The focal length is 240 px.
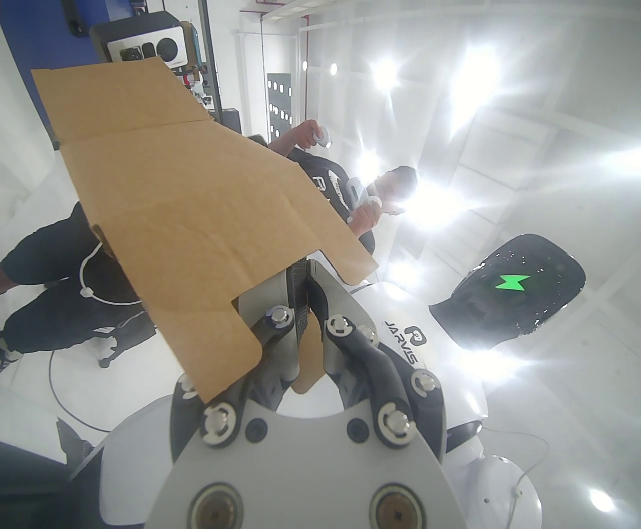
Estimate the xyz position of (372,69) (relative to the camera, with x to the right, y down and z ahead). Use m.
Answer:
(1.357, -4.348, 5.152)

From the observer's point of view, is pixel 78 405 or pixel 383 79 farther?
pixel 383 79

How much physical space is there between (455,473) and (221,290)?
44.9cm

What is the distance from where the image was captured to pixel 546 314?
0.40 metres

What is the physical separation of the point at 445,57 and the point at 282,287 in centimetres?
572.3

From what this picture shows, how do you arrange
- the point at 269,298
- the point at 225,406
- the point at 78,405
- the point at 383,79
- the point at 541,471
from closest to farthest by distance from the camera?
the point at 225,406, the point at 269,298, the point at 78,405, the point at 541,471, the point at 383,79

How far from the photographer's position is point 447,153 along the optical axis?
14.758ft

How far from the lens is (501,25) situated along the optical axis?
303.9 centimetres

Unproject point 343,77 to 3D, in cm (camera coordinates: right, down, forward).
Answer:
(80.4, -464.1, 579.3)

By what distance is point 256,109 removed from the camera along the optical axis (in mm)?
6726

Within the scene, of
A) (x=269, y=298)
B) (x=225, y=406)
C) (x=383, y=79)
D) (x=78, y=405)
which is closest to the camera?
(x=225, y=406)

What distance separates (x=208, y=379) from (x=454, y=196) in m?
5.60

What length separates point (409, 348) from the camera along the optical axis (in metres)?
0.35

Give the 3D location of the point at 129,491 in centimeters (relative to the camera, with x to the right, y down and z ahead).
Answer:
(-25.5, 31.8, 30.3)

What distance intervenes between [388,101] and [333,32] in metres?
2.52

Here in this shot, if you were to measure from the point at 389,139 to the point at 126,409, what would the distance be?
20.399 ft

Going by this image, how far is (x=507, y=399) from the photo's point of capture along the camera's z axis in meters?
3.75

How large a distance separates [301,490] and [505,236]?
17.719 ft

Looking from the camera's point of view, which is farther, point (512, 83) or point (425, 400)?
point (512, 83)

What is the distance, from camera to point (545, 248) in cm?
42.5

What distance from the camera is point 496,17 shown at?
9.972 ft

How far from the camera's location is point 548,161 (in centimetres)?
324.9

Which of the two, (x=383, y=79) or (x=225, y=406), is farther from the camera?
(x=383, y=79)
